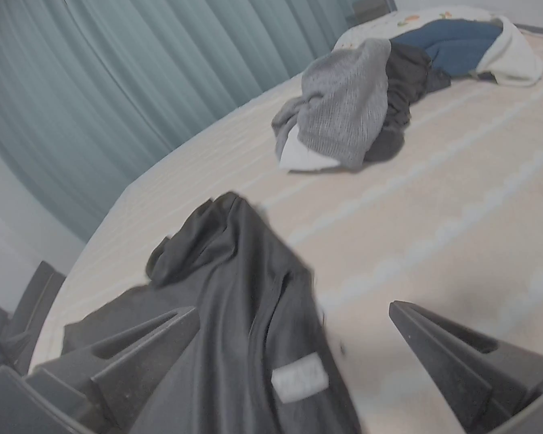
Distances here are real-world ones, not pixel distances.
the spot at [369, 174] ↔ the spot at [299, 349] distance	0.189 m
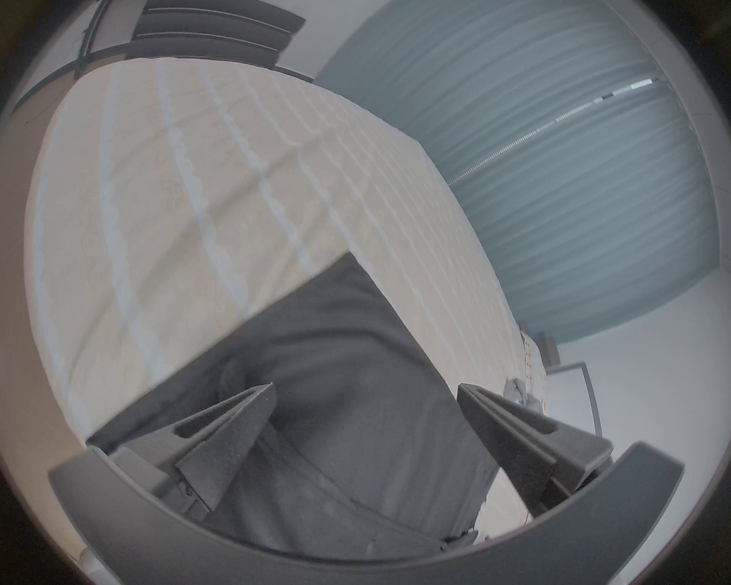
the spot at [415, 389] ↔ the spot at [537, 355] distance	1.376 m
